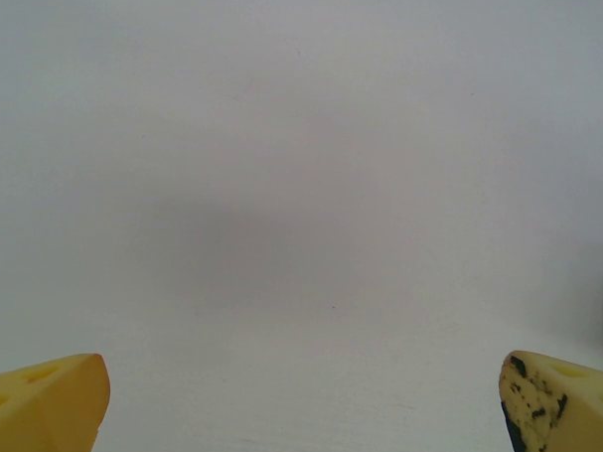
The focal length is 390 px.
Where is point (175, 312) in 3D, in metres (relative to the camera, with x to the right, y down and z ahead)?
(-0.067, 0.046, 0.206)

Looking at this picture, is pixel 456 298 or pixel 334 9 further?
pixel 334 9

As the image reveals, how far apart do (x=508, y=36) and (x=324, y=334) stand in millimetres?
310

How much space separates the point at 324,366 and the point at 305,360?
1.1cm

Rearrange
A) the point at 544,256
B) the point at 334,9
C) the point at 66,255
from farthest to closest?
1. the point at 334,9
2. the point at 544,256
3. the point at 66,255

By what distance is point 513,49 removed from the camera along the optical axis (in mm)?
338

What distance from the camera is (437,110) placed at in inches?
11.59

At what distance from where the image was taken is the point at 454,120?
29.4 centimetres

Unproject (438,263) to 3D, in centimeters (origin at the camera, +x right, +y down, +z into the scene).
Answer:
(8.8, 2.4, 24.9)

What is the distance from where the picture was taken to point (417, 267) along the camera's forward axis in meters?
0.245

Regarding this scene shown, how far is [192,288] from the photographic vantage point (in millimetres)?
212

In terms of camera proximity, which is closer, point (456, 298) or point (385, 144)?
point (456, 298)

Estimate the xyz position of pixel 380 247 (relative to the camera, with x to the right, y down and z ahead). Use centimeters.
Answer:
(5.0, 1.4, 24.5)

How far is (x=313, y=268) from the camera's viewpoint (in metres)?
0.230

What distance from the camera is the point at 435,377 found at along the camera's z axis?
8.79 inches

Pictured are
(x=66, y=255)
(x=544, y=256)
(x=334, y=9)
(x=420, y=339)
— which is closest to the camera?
(x=66, y=255)

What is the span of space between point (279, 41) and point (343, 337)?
0.212 m

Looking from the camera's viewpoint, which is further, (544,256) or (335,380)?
(544,256)

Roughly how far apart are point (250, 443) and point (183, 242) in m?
0.111

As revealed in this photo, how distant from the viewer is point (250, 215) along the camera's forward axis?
0.234 metres

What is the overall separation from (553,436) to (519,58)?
348mm

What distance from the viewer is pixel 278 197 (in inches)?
9.50

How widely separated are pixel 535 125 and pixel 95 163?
32.3 centimetres
